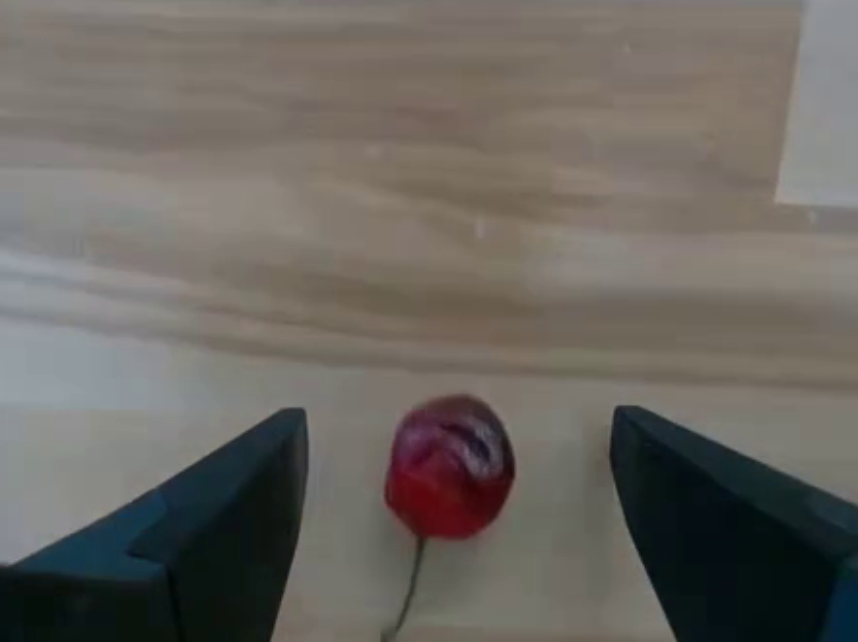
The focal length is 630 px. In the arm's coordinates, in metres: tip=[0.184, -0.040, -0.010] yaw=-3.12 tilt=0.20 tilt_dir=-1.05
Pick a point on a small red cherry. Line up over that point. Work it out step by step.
Small red cherry: pixel (449, 468)
Spot straight below the gripper: (465, 436)
Error right in the image ≈ -0.003 m
Error up in the image ≈ -0.003 m
Image right, in the arm's axes = (cos(yaw), sin(yaw)) = (cos(-3.12), sin(-3.12)) = (-1.000, -0.022)
Image up, in the arm's axes = (-sin(yaw), cos(yaw)) = (0.022, -1.000)
Move = error right * image right + error up * image up = -0.003 * (-1.000, -0.022) + (-0.003) * (0.022, -1.000) = (0.003, 0.003) m
Target = tip + move = (0.184, -0.040) + (0.003, 0.003) = (0.187, -0.037) m
Distance to move = sqrt(0.003^2 + 0.003^2) = 0.004 m
Lined up before the move (within 0.02 m)? 0.004 < 0.02, so yes
